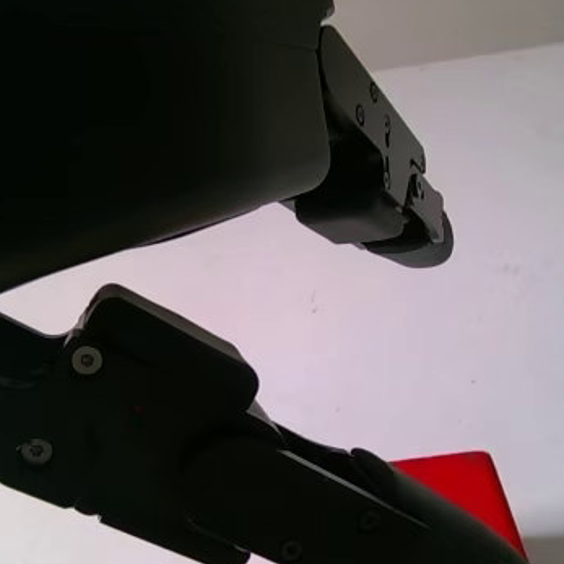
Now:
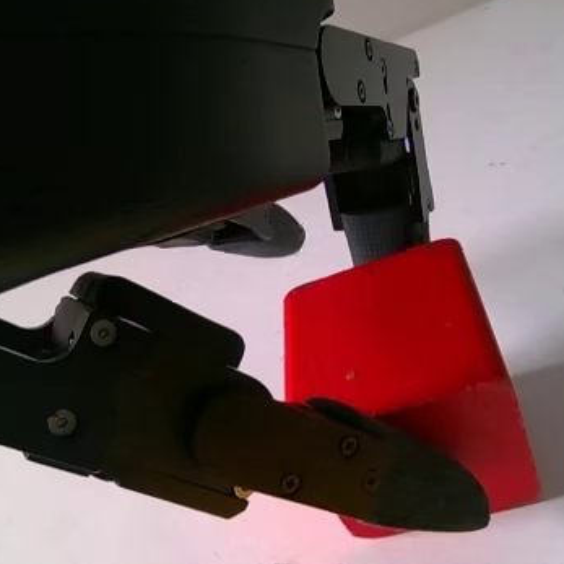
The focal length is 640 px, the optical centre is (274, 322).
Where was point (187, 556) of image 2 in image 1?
out of view
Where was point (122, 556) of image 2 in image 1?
out of view
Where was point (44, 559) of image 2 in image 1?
out of view
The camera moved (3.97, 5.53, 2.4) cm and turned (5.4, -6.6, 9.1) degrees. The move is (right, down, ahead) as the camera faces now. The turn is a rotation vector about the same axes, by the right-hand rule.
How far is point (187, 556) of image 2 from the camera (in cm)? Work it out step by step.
In image 1: out of view, so can't triangulate
Depth ≈ 18.7 cm
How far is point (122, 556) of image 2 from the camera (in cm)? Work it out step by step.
In image 1: out of view, so can't triangulate
Depth ≈ 19.7 cm
